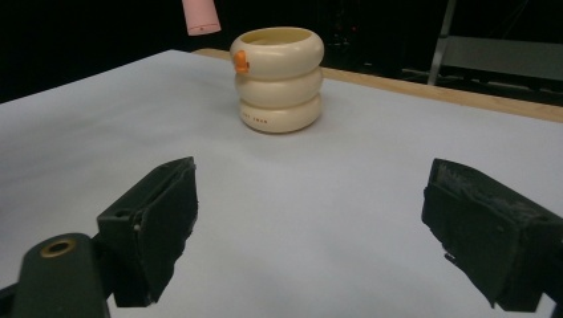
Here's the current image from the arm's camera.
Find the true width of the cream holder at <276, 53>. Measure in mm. Approximately 94 mm.
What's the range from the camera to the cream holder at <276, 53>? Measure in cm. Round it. Its depth is about 28 cm.
